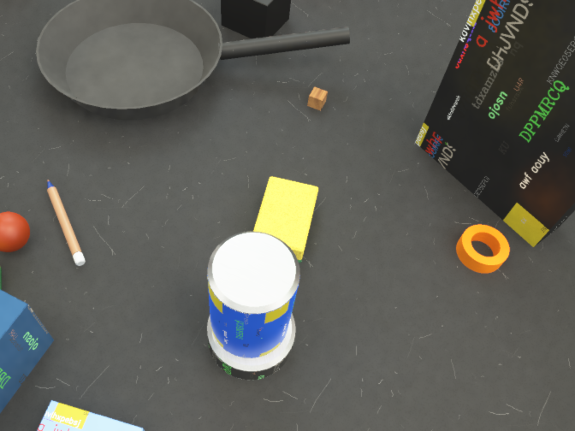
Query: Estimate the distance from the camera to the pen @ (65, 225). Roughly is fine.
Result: 596 mm
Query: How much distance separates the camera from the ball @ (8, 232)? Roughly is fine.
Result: 554 mm
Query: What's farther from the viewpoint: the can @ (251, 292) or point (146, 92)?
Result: Point (146, 92)
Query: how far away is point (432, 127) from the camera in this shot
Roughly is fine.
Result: 683 mm
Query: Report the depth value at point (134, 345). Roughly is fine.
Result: 541 mm
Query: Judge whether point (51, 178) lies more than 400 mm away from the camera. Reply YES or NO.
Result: YES
